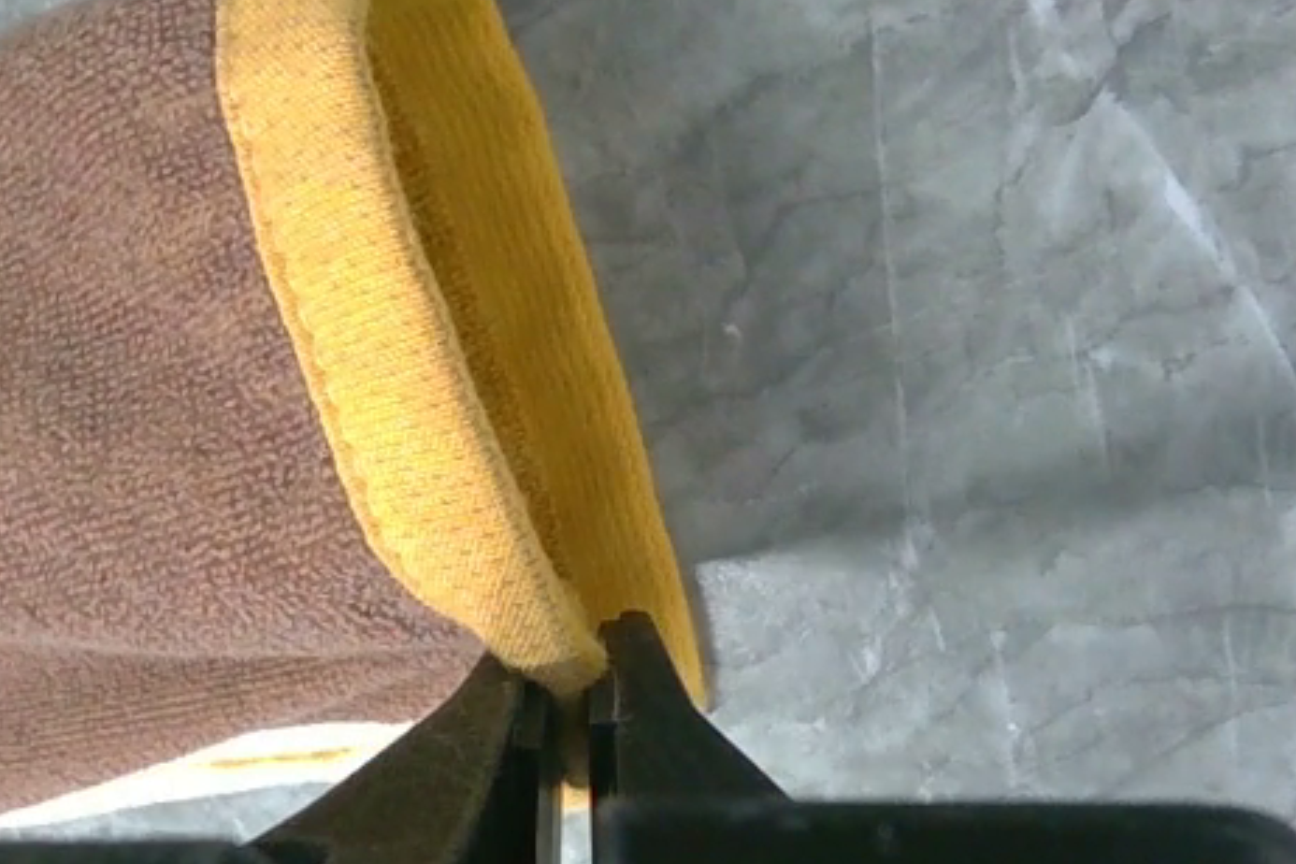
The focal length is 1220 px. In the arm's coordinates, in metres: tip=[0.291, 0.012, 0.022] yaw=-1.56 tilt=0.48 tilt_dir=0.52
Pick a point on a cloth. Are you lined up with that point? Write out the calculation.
Cloth: at (32, 444)
Where the gripper would land: (627, 568)
Offset right in the picture ≈ -0.071 m
Offset up in the picture ≈ 0.021 m
Picture right, in the arm's axes = (cos(yaw), sin(yaw)) = (cos(-1.56), sin(-1.56)) = (0.011, -1.000)
Picture up, in the arm's axes = (-sin(yaw), cos(yaw)) = (1.000, 0.011)
Move = offset right × picture right + offset up × picture up = -0.071 × (0.011, -1.000) + 0.021 × (1.000, 0.011) = (0.020, 0.071) m
New position = tip + move = (0.291, 0.012) + (0.020, 0.071) = (0.311, 0.083) m
Distance to move = √(0.020² + 0.071²) = 0.074 m
Lined up (within 0.02 m)? 0.074 ≥ 0.02, so no
